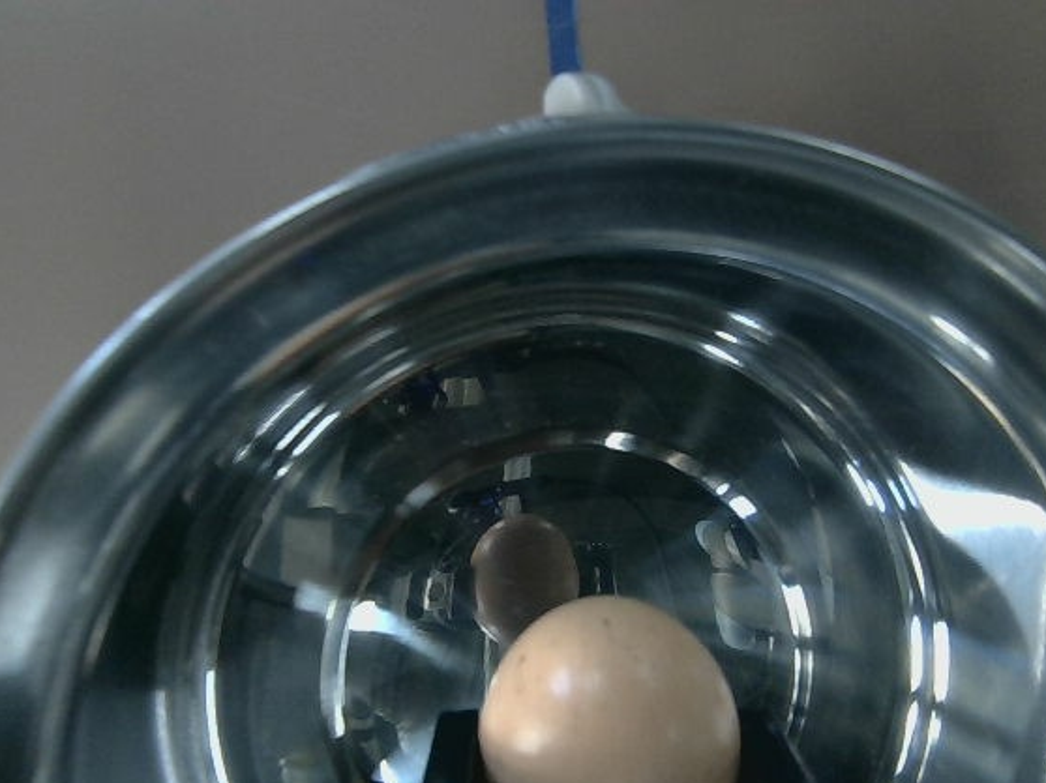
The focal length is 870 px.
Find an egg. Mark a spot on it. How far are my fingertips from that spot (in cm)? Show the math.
Where the fingertips would meet: at (604, 763), depth ≈ 16.0 cm
Egg: at (610, 729), depth ≈ 13.4 cm
Ahead = object depth - fingertip depth = 13.4 - 16.0 = -2.6 cm
Right of the fingertips ≈ -0.1 cm
Down from the fingertips ≈ -1.5 cm
Total distance = √(ahead² + right² + down²) = √((-2.6)² + (-0.1)² + (-1.5)²) = 3.0 cm
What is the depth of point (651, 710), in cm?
13.6
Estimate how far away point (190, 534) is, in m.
0.176
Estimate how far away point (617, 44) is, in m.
0.281
